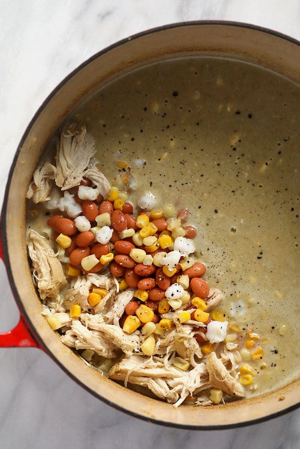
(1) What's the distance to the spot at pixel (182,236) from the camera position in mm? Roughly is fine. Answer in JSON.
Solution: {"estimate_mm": 500}
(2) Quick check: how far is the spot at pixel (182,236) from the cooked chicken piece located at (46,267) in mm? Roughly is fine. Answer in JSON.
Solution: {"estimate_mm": 94}
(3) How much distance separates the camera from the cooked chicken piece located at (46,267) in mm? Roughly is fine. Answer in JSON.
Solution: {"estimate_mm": 490}
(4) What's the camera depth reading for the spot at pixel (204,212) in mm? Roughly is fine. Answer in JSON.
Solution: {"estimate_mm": 504}
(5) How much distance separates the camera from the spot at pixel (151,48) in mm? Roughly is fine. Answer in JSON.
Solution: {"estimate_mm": 488}
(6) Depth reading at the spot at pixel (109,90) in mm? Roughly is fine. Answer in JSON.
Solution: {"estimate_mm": 501}
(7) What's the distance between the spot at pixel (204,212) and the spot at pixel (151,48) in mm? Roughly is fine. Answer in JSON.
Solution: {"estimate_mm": 116}
